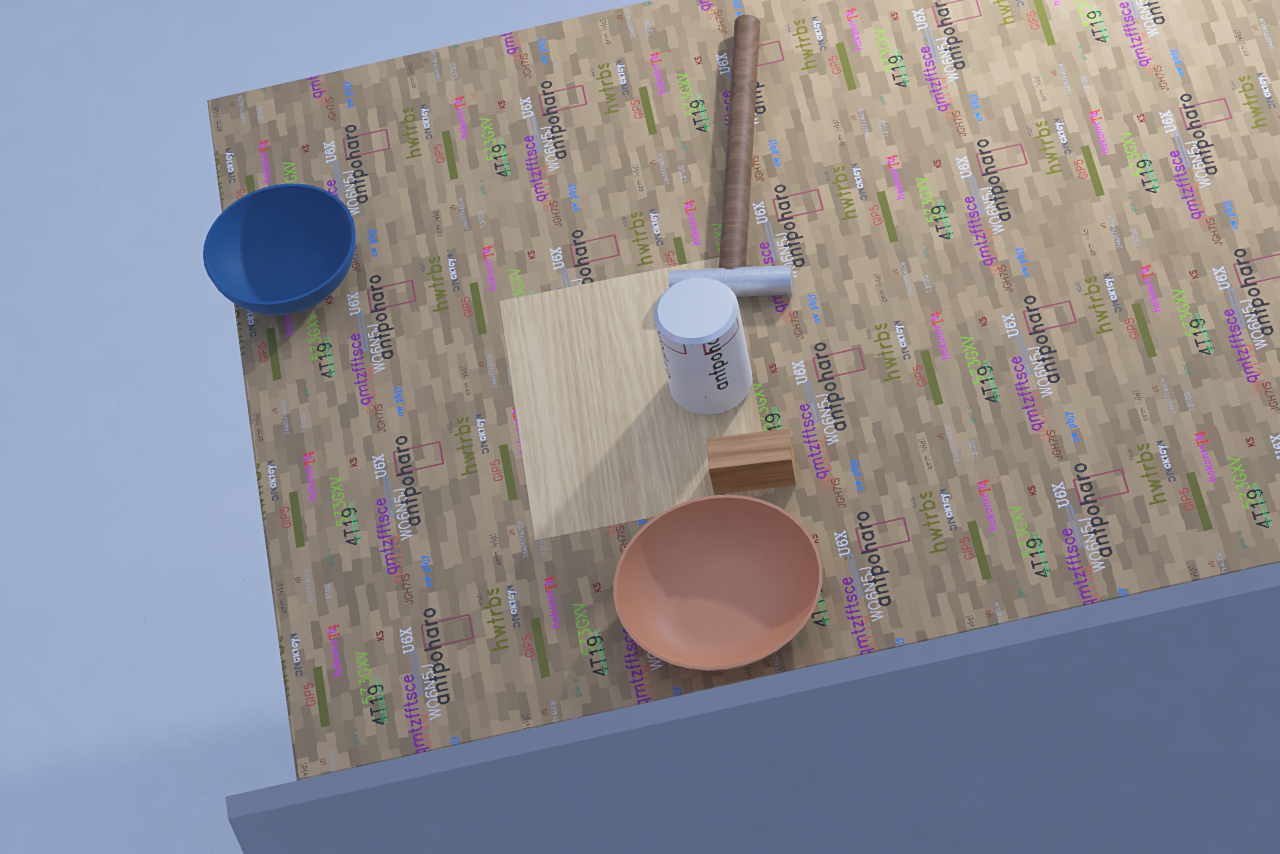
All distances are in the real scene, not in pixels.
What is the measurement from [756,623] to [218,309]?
1.566 meters

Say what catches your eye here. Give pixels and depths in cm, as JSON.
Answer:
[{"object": "hammer", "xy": [741, 180], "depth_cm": 349.8}]

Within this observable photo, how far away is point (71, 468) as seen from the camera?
178.07 inches

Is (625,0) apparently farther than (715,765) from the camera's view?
Yes

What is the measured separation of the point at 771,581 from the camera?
10.668 ft

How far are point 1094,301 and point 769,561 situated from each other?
39.1 centimetres

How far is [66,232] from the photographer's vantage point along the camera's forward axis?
474.8 centimetres

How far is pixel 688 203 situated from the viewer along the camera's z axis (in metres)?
3.523

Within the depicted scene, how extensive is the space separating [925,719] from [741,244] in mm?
702

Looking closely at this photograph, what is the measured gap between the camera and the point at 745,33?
11.825 feet

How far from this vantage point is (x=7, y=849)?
4.215 m

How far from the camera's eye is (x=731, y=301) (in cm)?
330.4

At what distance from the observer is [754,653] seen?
3199mm

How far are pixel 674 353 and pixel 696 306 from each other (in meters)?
0.045

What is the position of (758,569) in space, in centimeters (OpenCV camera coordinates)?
(10.1, 12.2, 326.1)

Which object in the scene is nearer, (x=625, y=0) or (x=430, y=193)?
(x=430, y=193)

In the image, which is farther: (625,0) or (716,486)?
(625,0)

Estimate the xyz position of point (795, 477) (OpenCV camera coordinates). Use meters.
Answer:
(0.135, 0.044, 3.313)
